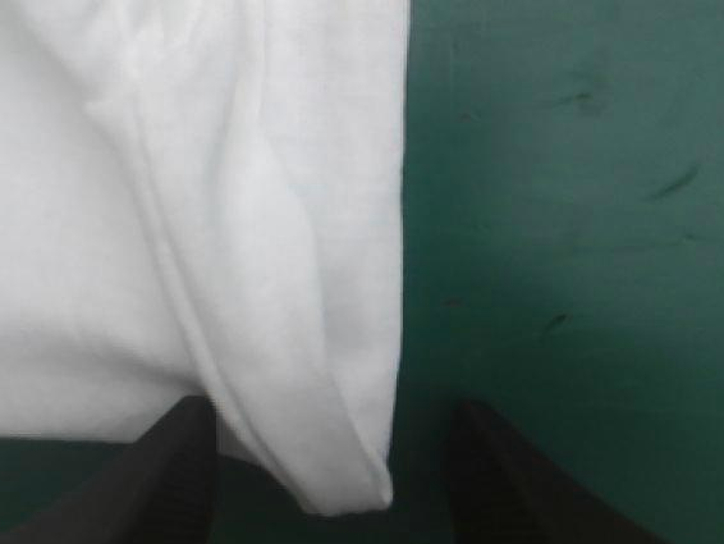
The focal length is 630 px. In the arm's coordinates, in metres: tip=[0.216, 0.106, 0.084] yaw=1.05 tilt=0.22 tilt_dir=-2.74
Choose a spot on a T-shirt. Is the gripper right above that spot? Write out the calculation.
T-shirt: at (340, 474)
Spot straight below the gripper: (332, 443)
Error right in the image ≈ 0.002 m
Error up in the image ≈ -0.003 m
Image right, in the arm's axes = (cos(yaw), sin(yaw)) = (cos(1.05), sin(1.05)) = (0.498, 0.867)
Image up, in the arm's axes = (-sin(yaw), cos(yaw)) = (-0.867, 0.498)
Move = error right · image right + error up · image up = 0.002 · (0.498, 0.867) + (-0.003) · (-0.867, 0.498) = (0.004, 0.000) m
New position = tip + move = (0.216, 0.106) + (0.004, 0.000) = (0.220, 0.106) m
Distance to move = √(0.004² + 0.000²) = 0.004 m
Lined up (within 0.02 m)? 0.004 < 0.02, so yes
